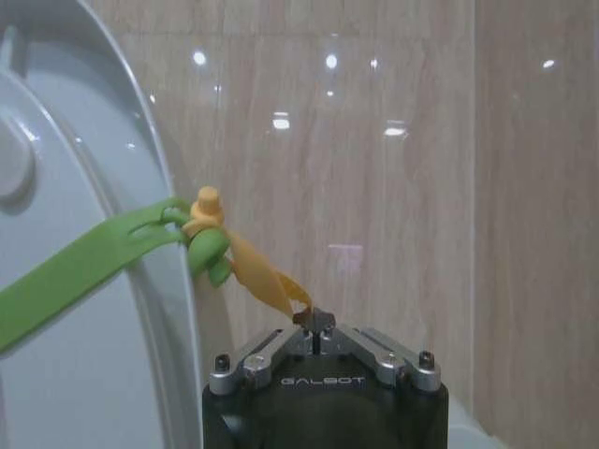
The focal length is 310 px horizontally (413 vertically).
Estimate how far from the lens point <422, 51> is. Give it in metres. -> ~0.635 metres.
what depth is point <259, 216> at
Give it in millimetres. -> ~644 millimetres.
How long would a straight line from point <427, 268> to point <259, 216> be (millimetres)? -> ~355 millimetres.
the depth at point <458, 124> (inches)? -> ~24.4 inches.
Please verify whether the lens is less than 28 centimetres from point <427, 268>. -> No.
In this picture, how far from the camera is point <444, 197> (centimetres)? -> ~61.2 centimetres.
